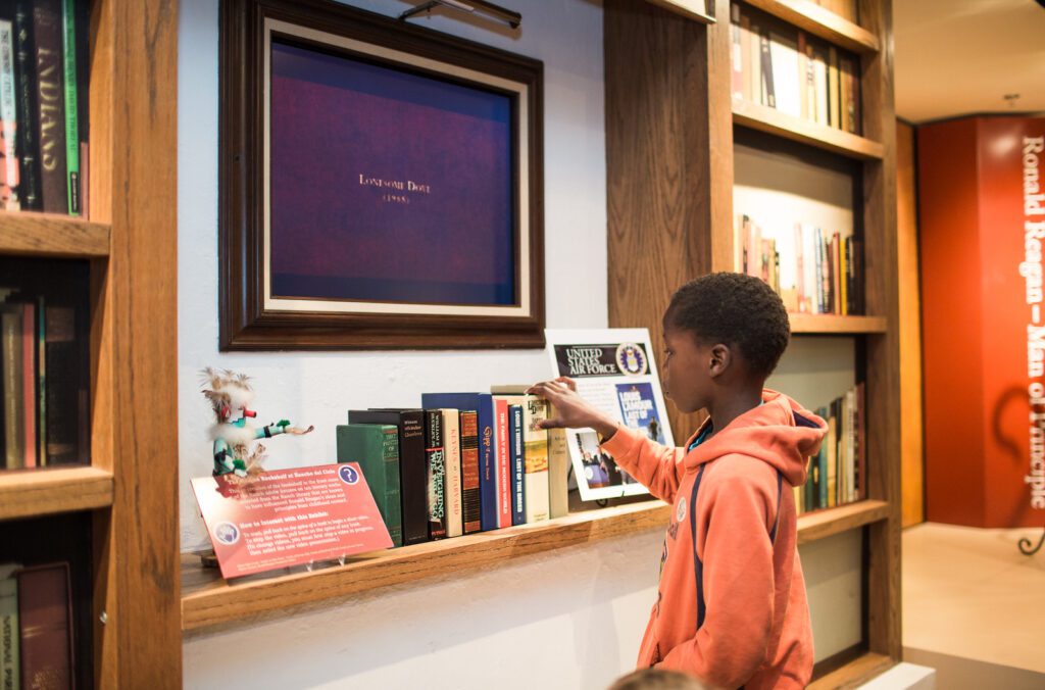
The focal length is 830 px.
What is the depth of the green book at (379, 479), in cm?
143.4
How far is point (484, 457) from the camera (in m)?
1.582
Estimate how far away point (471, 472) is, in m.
1.560
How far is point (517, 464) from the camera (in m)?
1.634
